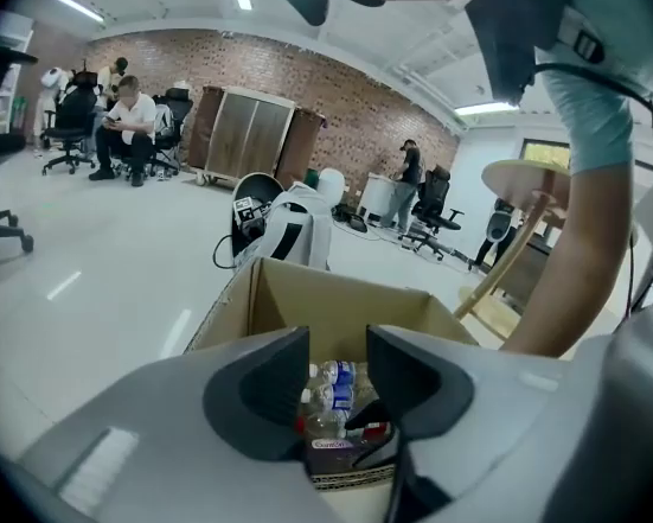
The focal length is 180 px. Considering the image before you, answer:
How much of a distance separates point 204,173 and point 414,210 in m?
2.70

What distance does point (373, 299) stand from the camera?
0.38 meters

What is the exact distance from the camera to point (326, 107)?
91.65 inches

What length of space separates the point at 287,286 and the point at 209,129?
6.728 feet

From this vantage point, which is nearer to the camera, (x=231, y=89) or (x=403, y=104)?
(x=231, y=89)

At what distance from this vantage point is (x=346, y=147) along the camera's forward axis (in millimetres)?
2729

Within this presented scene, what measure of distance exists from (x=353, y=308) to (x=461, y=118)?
14.693 ft

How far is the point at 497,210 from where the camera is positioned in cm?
181.1

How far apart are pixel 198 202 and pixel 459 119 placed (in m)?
4.81

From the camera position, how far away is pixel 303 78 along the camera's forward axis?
6.653ft

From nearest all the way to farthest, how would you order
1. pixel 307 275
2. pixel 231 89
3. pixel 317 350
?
pixel 307 275 < pixel 317 350 < pixel 231 89

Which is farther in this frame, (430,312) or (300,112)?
(300,112)

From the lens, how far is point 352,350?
1.493 feet

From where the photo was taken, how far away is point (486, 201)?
243.3 centimetres

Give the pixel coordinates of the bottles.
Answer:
(334, 378)

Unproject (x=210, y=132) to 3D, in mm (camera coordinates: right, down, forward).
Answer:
(-1224, -1274, 1397)

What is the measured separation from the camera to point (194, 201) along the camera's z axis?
51.99 inches

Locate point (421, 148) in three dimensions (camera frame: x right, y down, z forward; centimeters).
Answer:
(190.1, -226.6, 289.1)

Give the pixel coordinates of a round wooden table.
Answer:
(536, 173)
